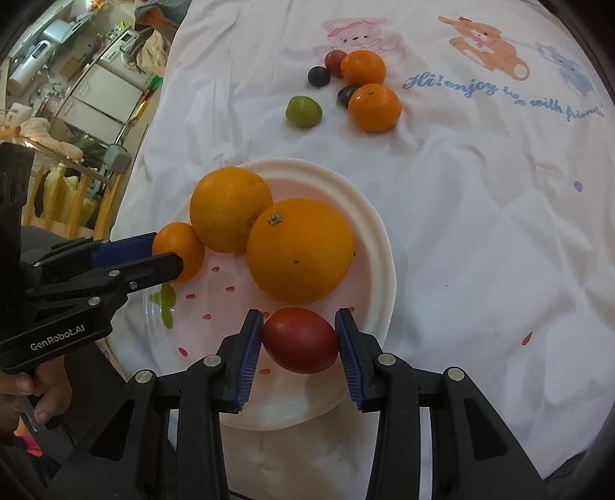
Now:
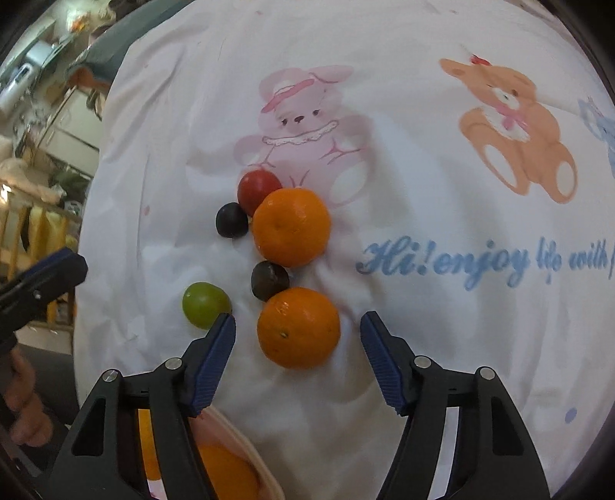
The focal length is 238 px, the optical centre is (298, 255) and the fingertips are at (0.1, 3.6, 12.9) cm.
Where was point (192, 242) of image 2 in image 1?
[284, 91]
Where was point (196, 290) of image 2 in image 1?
[298, 99]
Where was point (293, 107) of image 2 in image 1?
[350, 34]
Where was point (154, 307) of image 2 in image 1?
[248, 128]
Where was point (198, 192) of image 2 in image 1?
[288, 67]
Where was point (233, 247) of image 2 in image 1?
[319, 90]
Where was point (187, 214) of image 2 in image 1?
[279, 79]
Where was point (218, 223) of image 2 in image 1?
[309, 76]
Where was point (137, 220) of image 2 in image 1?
[227, 92]
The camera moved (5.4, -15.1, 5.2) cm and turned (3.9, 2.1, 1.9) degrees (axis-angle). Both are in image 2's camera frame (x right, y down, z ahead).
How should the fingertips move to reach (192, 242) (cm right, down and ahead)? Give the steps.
In image 1: (284, 91)
Lens distortion: too large to triangulate
Depth by eye ≈ 17.1 cm
Right of the camera ≈ -8.2 cm
Down from the camera ≈ -1.1 cm
Offset = (right, down, depth) - fingertips = (-8.2, -1.1, 17.1) - (0.1, 3.6, 12.9) = (-8.3, -4.7, 4.2) cm
Between the fingers? no
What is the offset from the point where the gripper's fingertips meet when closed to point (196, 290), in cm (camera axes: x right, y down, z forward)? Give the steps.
In image 1: (298, 99)
Lens distortion: too large to triangulate
Depth by eye ≈ 13.8 cm
Right of the camera ≈ -6.4 cm
Down from the camera ≈ 2.2 cm
Offset = (right, down, depth) - fingertips = (-6.4, 2.2, 13.8) - (0.1, 3.6, 12.9) = (-6.5, -1.4, 0.9) cm
Between the fingers? no
